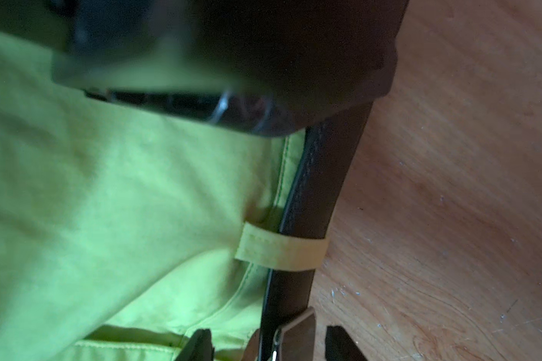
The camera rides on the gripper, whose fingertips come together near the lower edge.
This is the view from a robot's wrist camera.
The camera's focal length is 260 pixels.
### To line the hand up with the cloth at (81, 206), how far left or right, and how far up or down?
Left 7.0 cm / up 4.2 cm

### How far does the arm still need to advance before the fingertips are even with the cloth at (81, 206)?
2.1 cm

